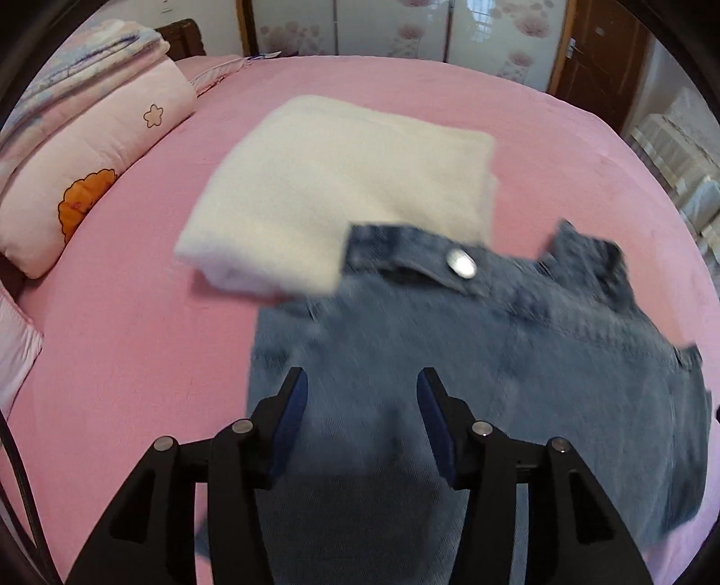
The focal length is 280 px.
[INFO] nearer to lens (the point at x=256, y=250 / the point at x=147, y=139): the point at x=256, y=250
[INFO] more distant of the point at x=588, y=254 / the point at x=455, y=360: the point at x=588, y=254
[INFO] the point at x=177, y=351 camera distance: 19.4 cm
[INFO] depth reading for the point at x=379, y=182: 21.3 cm
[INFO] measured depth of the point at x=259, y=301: 22.0 cm
